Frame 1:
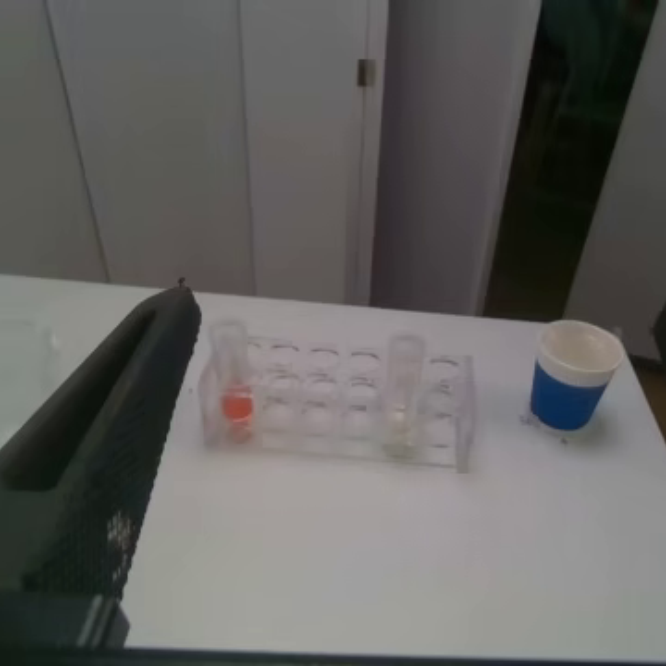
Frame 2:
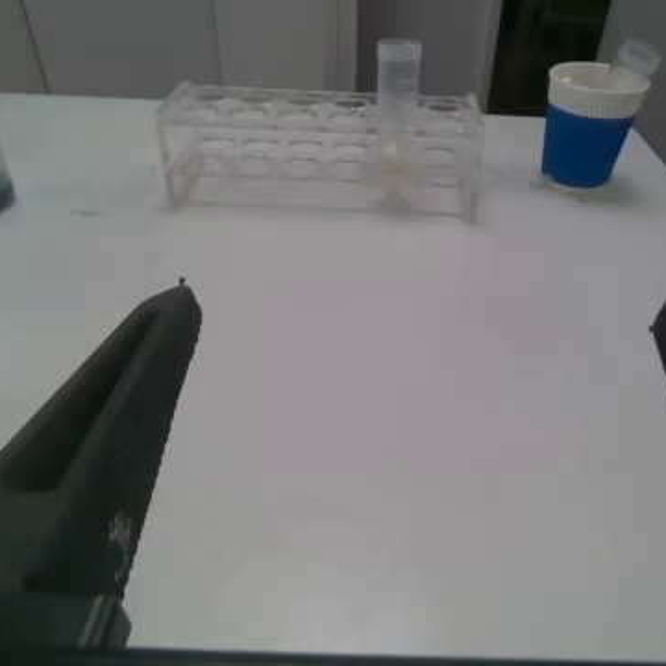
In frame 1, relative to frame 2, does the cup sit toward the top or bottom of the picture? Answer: bottom
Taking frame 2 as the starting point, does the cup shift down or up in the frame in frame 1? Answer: down
